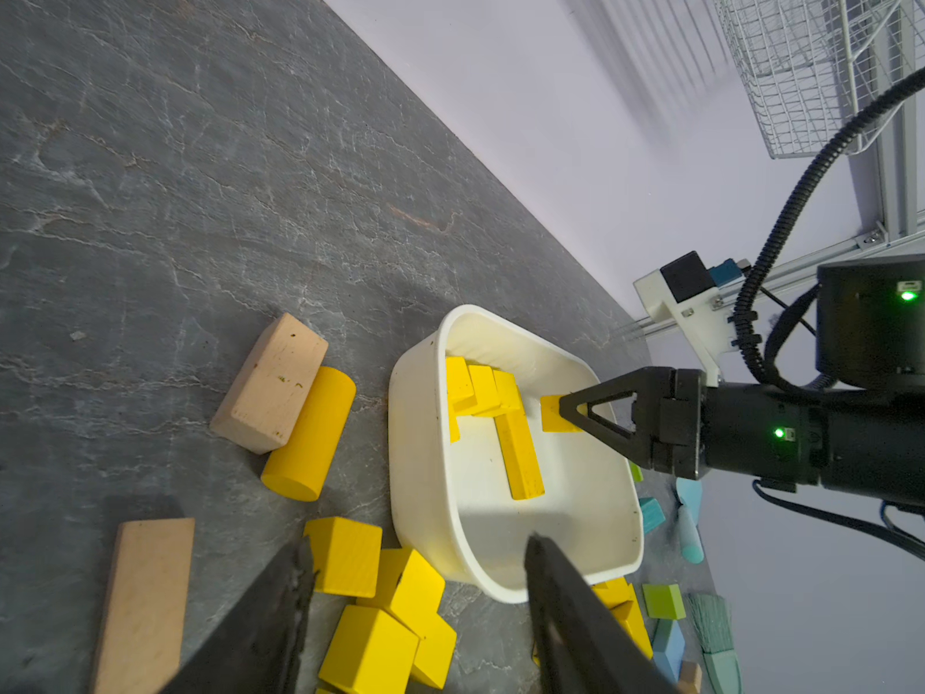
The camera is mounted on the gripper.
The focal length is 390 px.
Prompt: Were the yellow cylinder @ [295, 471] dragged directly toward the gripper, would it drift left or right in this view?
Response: right

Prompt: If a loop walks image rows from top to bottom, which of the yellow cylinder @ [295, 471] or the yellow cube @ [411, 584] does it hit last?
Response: the yellow cube

